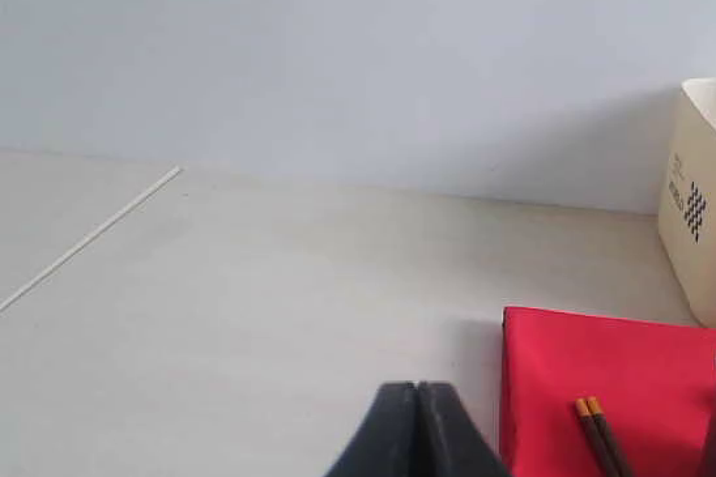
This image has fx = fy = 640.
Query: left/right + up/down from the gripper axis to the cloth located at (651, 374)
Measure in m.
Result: right 0.144 m / down 0.136 m
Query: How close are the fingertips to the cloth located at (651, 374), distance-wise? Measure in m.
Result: 0.317 m
